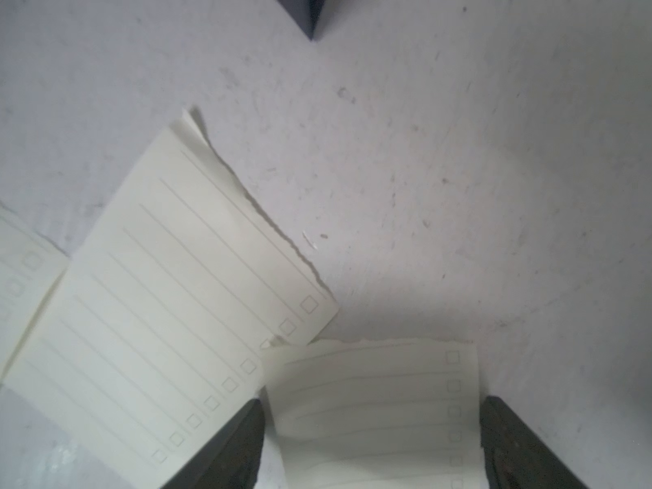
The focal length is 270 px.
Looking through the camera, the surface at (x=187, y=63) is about 0.08 meters away.
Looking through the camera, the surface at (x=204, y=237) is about 0.09 meters away.
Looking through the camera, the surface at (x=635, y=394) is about 0.08 meters away.
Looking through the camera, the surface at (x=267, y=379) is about 0.09 meters away.
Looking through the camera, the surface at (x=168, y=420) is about 0.10 meters away.
